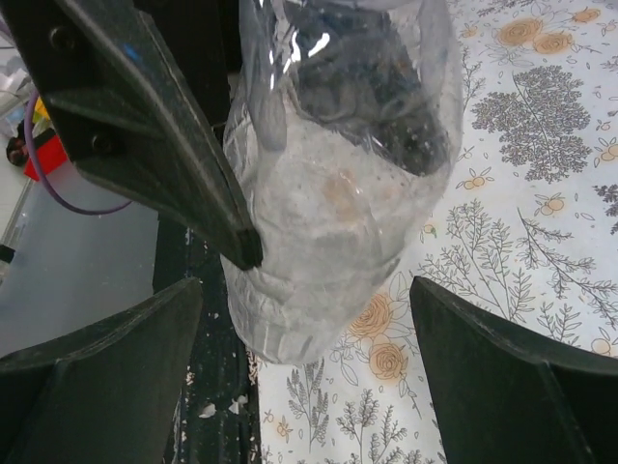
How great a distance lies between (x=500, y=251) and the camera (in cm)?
28.2

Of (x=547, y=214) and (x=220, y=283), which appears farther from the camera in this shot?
(x=220, y=283)

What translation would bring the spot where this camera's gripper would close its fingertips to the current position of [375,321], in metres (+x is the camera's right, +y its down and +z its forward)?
(0.054, 0.049, 0.153)

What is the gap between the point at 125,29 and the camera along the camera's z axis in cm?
8.1

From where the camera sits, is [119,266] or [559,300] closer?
[559,300]

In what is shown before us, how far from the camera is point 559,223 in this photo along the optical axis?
272 mm

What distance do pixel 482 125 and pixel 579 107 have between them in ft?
0.24

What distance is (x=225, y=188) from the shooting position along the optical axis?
8.1 centimetres

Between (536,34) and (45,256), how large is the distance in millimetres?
764

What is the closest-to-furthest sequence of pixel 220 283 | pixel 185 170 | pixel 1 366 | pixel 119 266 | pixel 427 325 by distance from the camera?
pixel 1 366, pixel 185 170, pixel 427 325, pixel 220 283, pixel 119 266

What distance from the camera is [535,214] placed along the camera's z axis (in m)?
0.28

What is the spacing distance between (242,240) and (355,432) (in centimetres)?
23.7

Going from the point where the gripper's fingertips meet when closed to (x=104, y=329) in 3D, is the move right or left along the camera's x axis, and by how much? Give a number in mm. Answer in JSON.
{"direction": "left", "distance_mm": 49}

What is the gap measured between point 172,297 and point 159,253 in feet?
1.30

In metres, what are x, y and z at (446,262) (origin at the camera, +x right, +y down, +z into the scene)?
(0.108, 0.021, 0.298)

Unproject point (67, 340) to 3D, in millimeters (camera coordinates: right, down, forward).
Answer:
(-55, 24, 85)

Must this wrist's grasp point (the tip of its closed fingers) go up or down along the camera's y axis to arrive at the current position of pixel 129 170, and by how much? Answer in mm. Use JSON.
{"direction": "up", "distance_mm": 39}

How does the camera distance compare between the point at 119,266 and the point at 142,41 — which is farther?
the point at 119,266

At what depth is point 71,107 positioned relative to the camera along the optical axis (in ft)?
0.35

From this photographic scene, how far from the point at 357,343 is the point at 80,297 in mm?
423

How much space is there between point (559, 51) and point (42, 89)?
41.1 cm

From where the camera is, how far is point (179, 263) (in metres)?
0.46

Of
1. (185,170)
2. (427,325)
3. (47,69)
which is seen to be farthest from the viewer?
(427,325)

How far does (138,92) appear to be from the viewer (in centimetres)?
8.2

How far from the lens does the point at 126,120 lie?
0.10m

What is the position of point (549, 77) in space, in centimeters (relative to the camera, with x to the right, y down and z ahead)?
(21.7, -14.3, 33.8)

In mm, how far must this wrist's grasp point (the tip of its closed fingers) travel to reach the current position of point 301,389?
185
